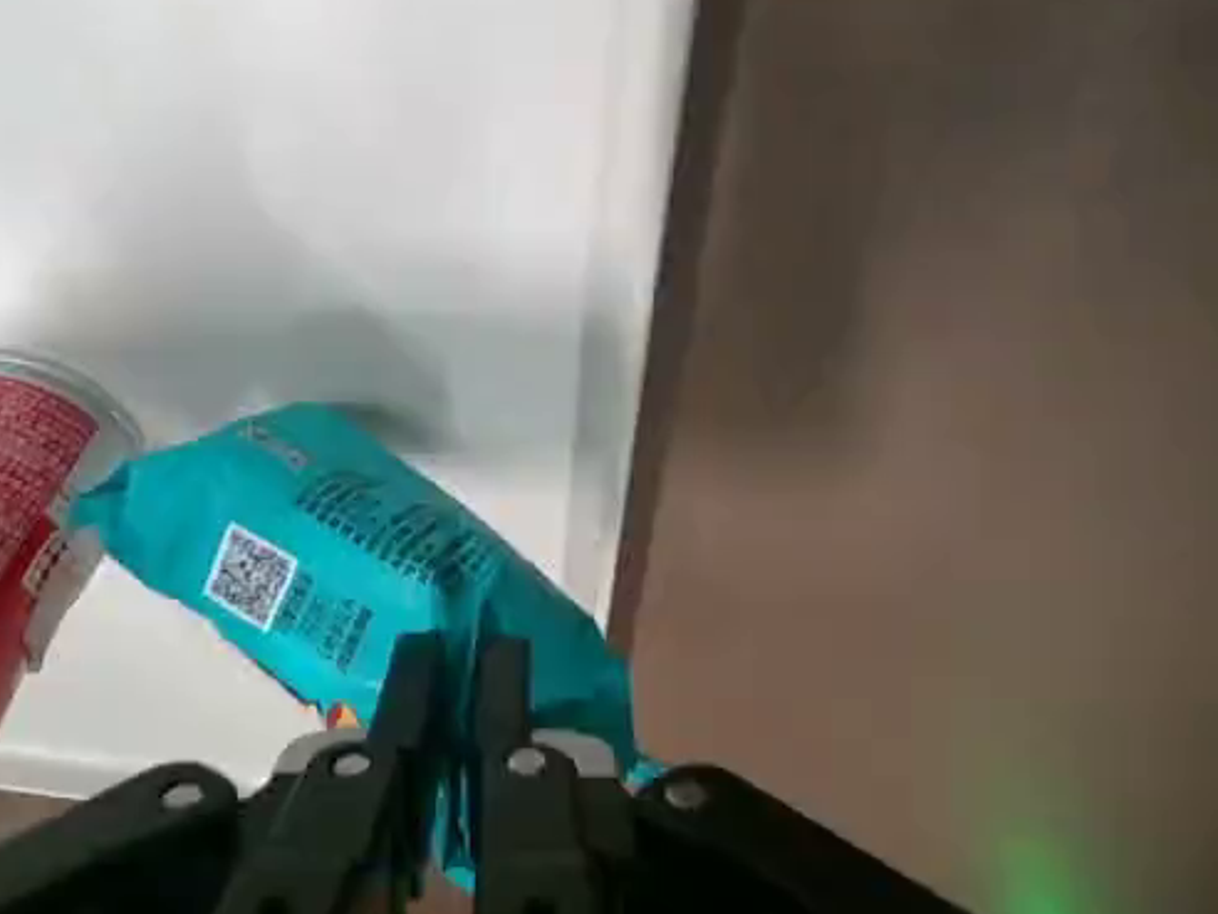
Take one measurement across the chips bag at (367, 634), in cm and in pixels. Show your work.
Real size ≈ 4.2 cm
Edge pixels: (315, 706), (464, 505)
Apparent size = √((464 − 315)² + (706 − 505)²) = 250 px
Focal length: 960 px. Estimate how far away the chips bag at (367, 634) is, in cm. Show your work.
Distance from the camera = focal length × real size / apparent size = 960 × 4.2 / 250 = 16.1 cm
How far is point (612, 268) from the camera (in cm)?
19.1
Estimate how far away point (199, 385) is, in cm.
22.8
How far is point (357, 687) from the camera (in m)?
0.152
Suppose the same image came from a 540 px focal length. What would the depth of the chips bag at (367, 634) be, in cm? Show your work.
Distance from the camera = focal length × real size / apparent size = 540 × 4.2 / 250 = 9.1 cm
